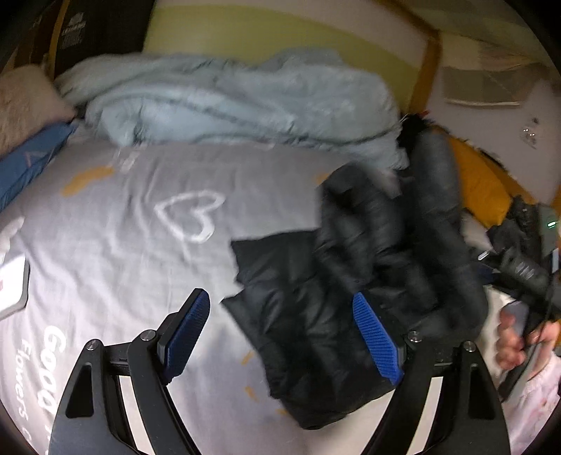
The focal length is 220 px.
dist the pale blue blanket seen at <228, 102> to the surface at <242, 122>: 73 millimeters
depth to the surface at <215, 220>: 319 millimeters
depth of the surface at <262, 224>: 331 millimeters
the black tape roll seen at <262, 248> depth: not in this picture
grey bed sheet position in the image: <123, 228>
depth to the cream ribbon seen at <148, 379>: not visible
